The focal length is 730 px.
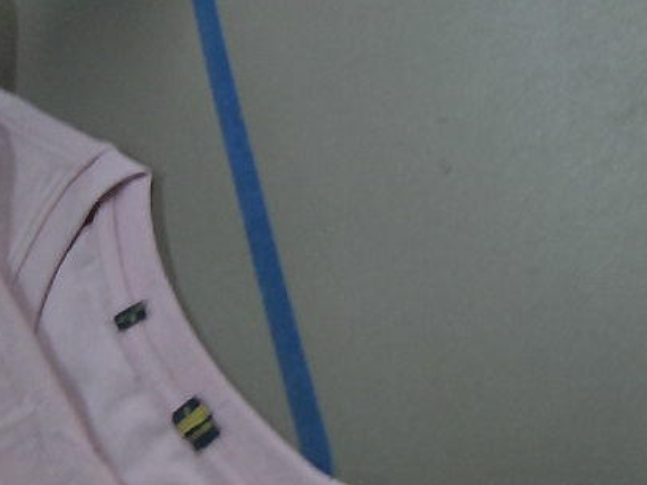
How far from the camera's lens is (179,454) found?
255mm

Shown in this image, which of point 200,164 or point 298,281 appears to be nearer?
point 298,281

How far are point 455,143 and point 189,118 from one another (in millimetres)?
111

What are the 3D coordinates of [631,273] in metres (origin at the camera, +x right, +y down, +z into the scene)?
(0.103, 0.010, 0.236)

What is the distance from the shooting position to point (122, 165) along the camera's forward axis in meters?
0.308

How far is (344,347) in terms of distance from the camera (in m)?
0.255

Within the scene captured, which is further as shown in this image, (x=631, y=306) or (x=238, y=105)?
(x=238, y=105)

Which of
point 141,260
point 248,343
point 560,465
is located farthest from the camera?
point 141,260

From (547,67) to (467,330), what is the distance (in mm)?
105

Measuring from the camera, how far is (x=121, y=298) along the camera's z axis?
285 millimetres

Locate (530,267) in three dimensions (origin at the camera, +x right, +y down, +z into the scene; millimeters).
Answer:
(71, 8, 246)

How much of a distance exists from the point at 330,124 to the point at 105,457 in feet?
0.485

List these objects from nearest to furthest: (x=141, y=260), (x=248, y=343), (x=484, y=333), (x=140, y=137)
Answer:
(x=484, y=333) < (x=248, y=343) < (x=141, y=260) < (x=140, y=137)

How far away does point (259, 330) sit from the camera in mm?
266

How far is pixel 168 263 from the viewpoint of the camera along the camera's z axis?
11.28 inches

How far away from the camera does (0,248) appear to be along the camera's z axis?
0.309 m

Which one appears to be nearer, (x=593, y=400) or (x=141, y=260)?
(x=593, y=400)

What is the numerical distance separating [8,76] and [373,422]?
9.02 inches

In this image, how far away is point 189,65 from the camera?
0.319 metres

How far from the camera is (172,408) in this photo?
0.263 meters

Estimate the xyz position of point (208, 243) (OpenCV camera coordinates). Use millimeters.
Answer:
(-43, 1, 285)

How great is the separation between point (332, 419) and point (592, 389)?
0.087m

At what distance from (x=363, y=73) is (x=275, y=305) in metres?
0.099
